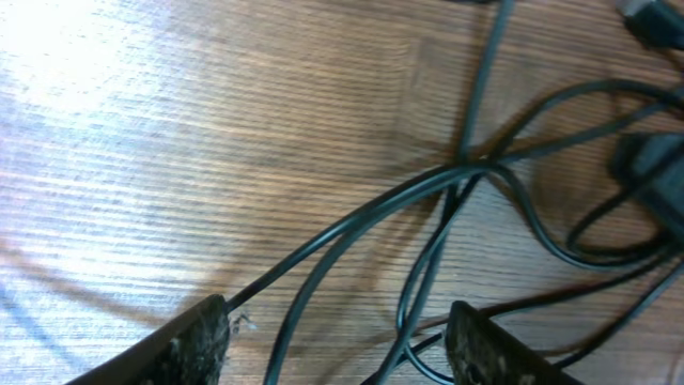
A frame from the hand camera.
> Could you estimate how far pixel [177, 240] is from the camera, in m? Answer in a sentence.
From where the picture was taken, pixel [177, 240] is about 0.117 m away.
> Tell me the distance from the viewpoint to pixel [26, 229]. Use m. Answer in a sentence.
The camera is separated from pixel [26, 229] by 0.108 m.
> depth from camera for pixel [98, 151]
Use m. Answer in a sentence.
Relative to the camera, pixel [98, 151] sits at a depth of 0.106 m.
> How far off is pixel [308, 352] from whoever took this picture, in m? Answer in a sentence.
From the lens, pixel [308, 352] is about 0.138 m away.
